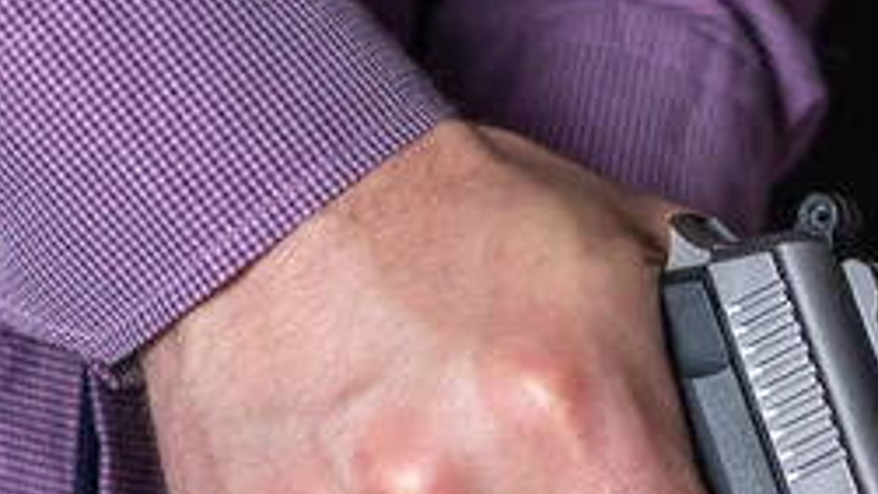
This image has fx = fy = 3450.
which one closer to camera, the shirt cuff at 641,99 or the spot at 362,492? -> The spot at 362,492.
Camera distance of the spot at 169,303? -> About 29.8 inches.
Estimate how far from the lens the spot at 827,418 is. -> About 30.2 inches.
